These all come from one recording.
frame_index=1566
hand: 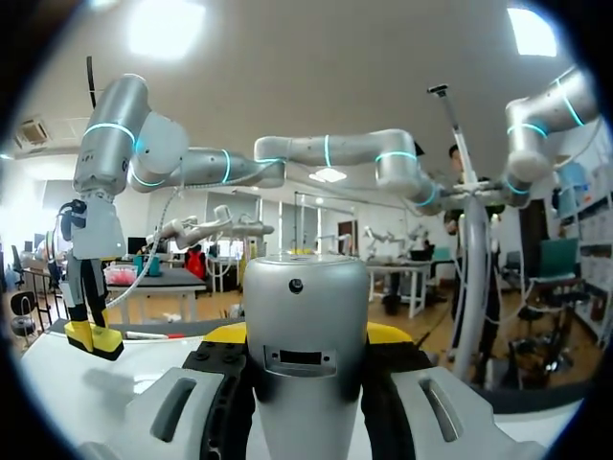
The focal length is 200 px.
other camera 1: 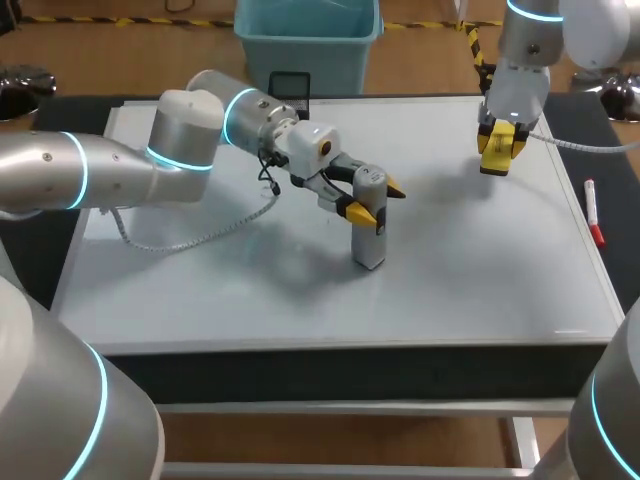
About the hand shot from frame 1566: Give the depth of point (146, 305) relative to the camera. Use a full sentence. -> The z-distance from the camera to point (146, 305) is 7.5 feet.
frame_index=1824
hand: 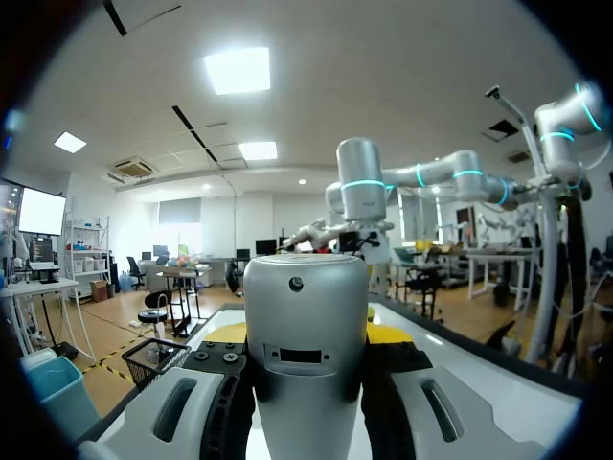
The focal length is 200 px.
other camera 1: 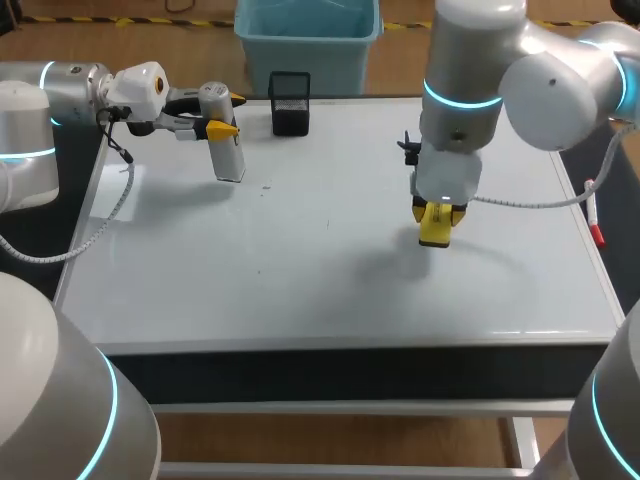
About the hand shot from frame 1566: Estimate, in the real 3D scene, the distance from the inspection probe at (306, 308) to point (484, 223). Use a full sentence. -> The direct distance between the inspection probe at (306, 308) and point (484, 223) works out to 3.1 feet.
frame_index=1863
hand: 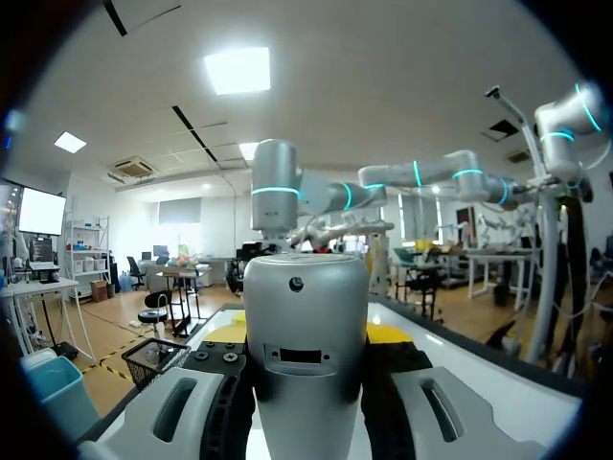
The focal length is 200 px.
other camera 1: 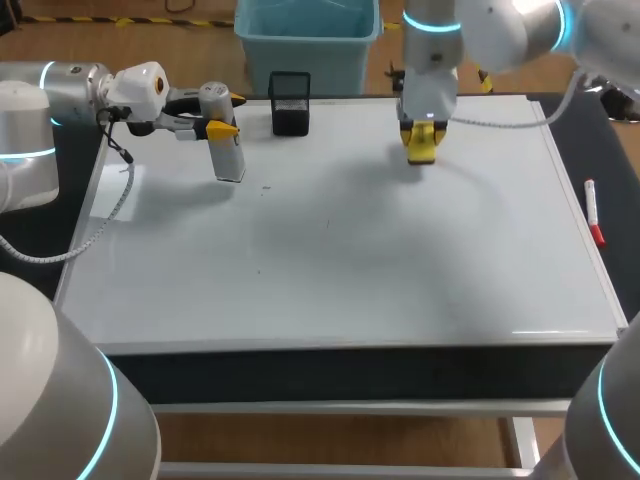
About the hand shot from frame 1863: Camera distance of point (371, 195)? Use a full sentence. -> Seen from the camera, point (371, 195) lies at a depth of 2.6 feet.
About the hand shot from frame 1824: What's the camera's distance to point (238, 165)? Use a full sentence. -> The camera sees point (238, 165) at a depth of 12.1 feet.
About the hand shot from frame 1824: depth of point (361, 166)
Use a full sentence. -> Point (361, 166) has a depth from the camera of 1.3 feet.
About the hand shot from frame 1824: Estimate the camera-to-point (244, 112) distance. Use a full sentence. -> The z-distance from the camera to point (244, 112) is 6.8 feet.
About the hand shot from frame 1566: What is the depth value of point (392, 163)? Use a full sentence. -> Point (392, 163) sits 1.6 feet from the camera.
